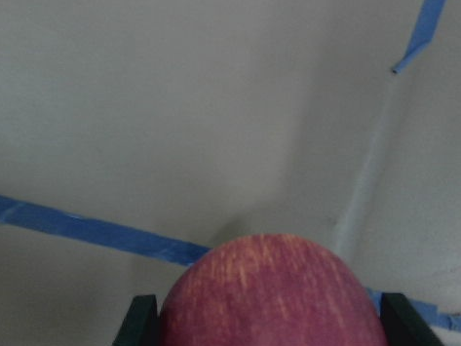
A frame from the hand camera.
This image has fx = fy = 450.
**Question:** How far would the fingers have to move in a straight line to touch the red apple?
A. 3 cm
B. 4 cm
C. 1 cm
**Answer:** B.

